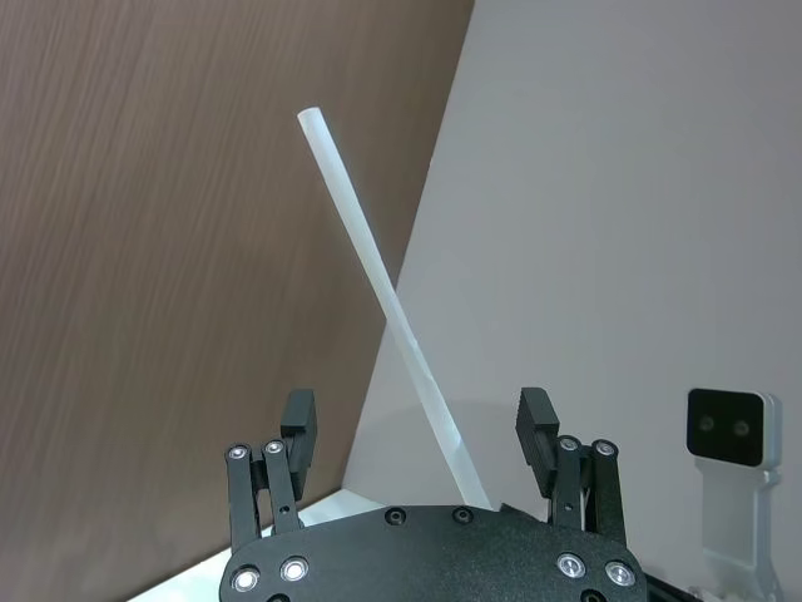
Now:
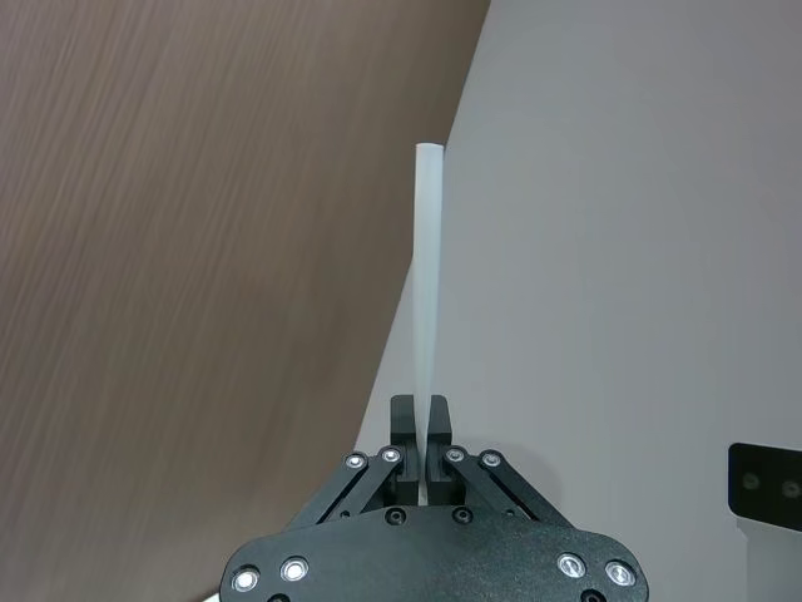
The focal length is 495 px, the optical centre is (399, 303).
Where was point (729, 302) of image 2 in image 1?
[723, 262]
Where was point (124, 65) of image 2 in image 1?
[109, 50]
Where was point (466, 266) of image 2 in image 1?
[463, 235]
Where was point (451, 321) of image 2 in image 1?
[450, 290]
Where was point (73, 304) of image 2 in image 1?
[76, 278]
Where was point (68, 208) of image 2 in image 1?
[65, 189]
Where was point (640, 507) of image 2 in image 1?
[635, 463]
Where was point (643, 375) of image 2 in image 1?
[637, 336]
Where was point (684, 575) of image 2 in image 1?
[677, 526]
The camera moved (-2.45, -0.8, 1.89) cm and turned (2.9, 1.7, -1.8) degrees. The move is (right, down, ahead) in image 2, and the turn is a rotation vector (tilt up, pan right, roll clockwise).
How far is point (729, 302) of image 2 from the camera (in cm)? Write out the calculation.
Same point in image 1: (723, 262)
Lens distortion: small
Without the rotation = (723, 262) rotated by (-2.9, -1.7, 1.8) degrees = (702, 297)
Parallax in x = 702 - 729 = -27 px
Pixels from centre = 702 - 399 = 303 px
Depth = (focal length * move right - pixels from centre * move ahead) / parallax = (495 * (-2.45) - 303 * 1.89) / (-27) = (-1212.75 - 572.67) / (-27) = -1785.42 / (-27) = 66.1 cm
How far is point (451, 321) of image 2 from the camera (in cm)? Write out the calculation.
Same point in image 1: (450, 290)
Lens distortion: small
Without the rotation = (450, 290) rotated by (-2.9, -1.7, 1.8) degrees = (435, 316)
Parallax in x = 435 - 451 = -16 px
Pixels from centre = 435 - 399 = 36 px
Depth = (focal length * move right - pixels from centre * move ahead) / parallax = (495 * (-2.45) - 36 * 1.89) / (-16) = (-1212.75 - 68.04) / (-16) = -1280.79 / (-16) = 80.0 cm
